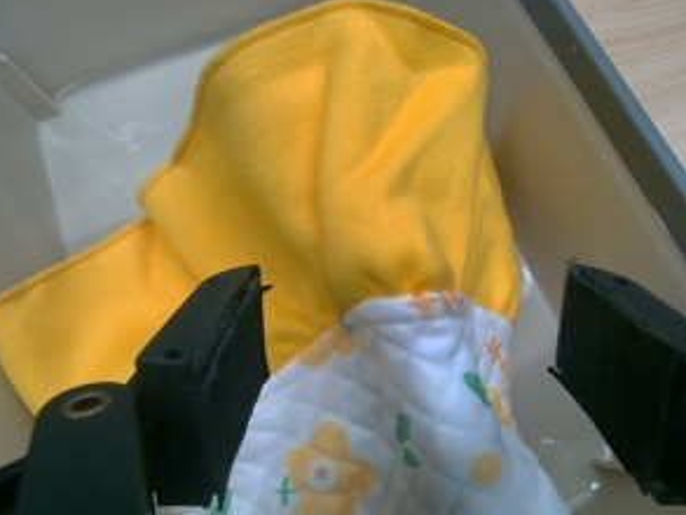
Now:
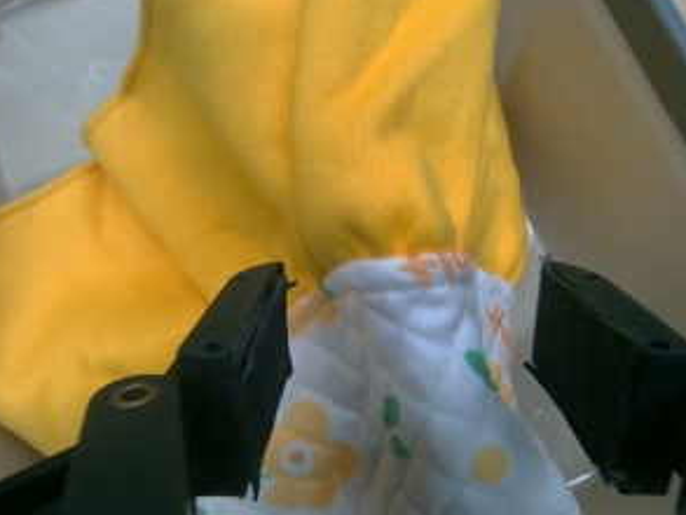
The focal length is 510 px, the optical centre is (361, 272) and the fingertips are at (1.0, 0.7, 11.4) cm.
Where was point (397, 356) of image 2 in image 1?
[406, 378]
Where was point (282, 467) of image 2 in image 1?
[308, 482]
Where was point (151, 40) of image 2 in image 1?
[199, 122]
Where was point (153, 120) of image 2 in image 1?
[198, 184]
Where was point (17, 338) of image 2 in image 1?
[81, 369]
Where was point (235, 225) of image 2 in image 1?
[267, 271]
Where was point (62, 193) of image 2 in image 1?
[118, 245]
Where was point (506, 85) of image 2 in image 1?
[498, 149]
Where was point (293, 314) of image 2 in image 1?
[317, 346]
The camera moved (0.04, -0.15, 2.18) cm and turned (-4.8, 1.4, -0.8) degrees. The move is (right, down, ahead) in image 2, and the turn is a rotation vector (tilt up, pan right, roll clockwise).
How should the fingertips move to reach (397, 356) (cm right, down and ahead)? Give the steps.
Match in image 1: (406, 378)
Lens distortion: small
With the camera's turn undone = (406, 378) rotated by (4.8, -1.4, 0.8) degrees = (392, 334)
Parallax in y = 334 − 356 = -22 px
Pixels from centre = 334 − 272 = 62 px
Depth = (focal length × move down − pixels from centre × move ahead) / parallax = (510 × (-0.15) − 62 × 2.18) / (-22) = (-76.5 − 135.16) / (-22) = -211.66 / (-22) = 9.6 cm
Right of the camera = (x − centre x) × depth / focal length = (397 − 361) × 9.6 / 510 = 0.7 cm
Down from the camera = (y − centre y) × depth / focal length = (356 − 272) × 9.6 / 510 = 1.6 cm
Offset = (right, down, depth) − fingertips = (0.7, 1.6, 9.6) − (1.0, 0.7, 11.4) = (-0.3, 0.9, -1.8) cm
Is that point where the fingertips would close? yes
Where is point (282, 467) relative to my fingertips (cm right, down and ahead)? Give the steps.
Match in image 1: (308, 482)
Lens distortion: small
With the camera's turn undone = (308, 482) rotated by (4.8, -1.4, 0.8) degrees = (295, 433)
Parallax in y = 433 − 467 = -34 px
Pixels from centre = 433 − 272 = 161 px
Depth = (focal length × move down − pixels from centre × move ahead) / parallax = (510 × (-0.15) − 161 × 2.18) / (-34) = (-76.5 − 350.98) / (-34) = -427.48 / (-34) = 12.6 cm
Right of the camera = (x − centre x) × depth / focal length = (282 − 361) × 12.6 / 510 = -2.0 cm
Down from the camera = (y − centre y) × depth / focal length = (467 − 272) × 12.6 / 510 = 4.8 cm
Offset = (right, down, depth) − fingertips = (-2.0, 4.8, 12.6) − (1.0, 0.7, 11.4) = (-3.0, 4.1, 1.2) cm
Is that point where the fingertips would close? no
